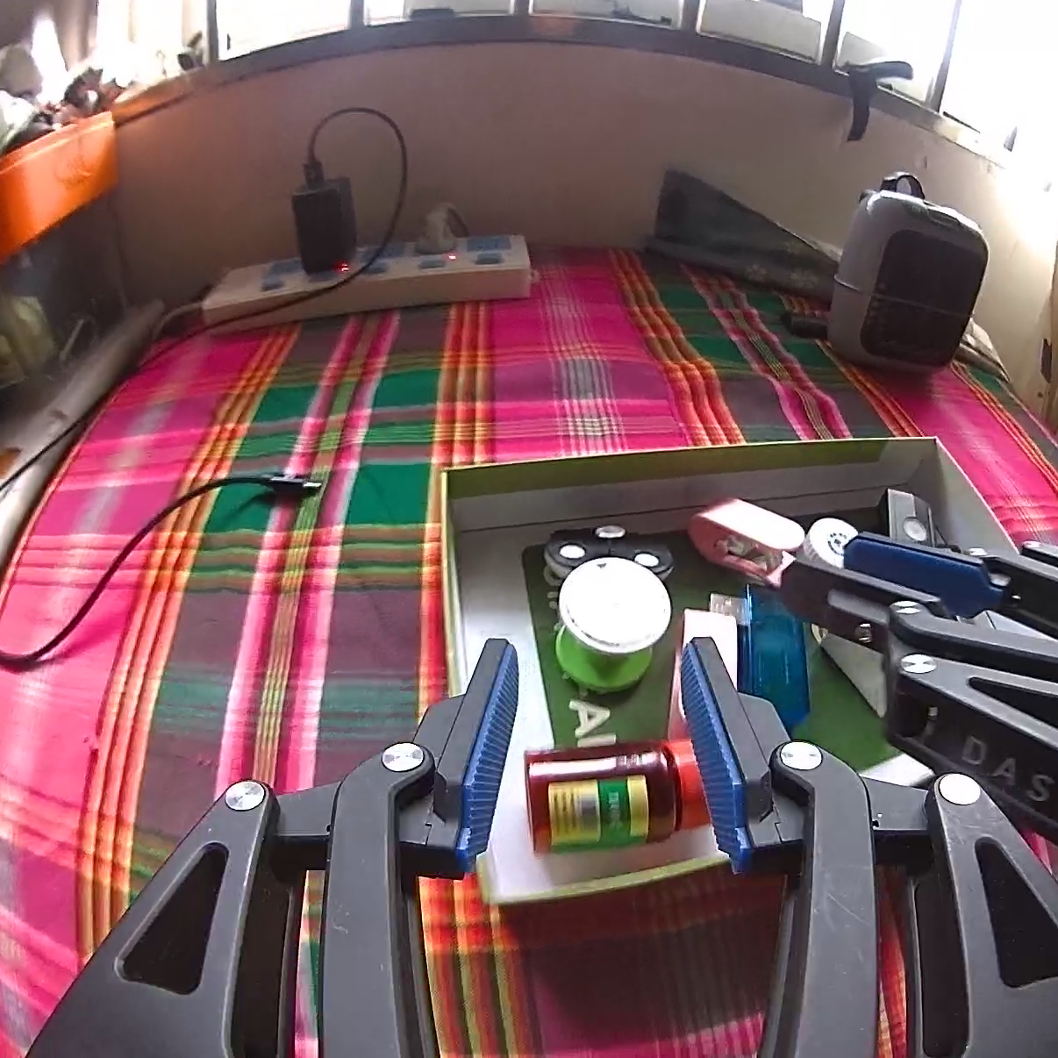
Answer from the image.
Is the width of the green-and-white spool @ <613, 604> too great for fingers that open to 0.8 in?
Yes.
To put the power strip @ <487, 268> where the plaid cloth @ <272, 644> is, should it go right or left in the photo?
left
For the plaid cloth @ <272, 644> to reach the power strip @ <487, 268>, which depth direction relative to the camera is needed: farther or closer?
farther
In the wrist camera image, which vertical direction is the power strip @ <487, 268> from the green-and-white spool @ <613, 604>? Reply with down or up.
up
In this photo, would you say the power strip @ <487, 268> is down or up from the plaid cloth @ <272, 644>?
up
